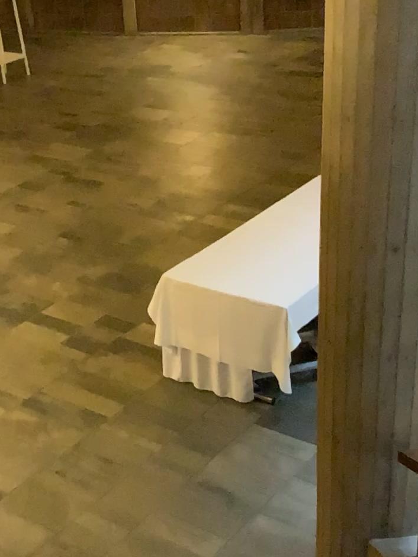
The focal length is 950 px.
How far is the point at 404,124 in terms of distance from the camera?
311cm

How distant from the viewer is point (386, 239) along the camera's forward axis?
10.8 feet

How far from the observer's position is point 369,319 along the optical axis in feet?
11.3

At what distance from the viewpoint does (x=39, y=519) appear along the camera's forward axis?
15.9 feet

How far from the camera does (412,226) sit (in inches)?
128

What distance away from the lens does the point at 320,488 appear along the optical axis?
3.95 metres

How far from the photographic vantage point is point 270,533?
4.67 meters
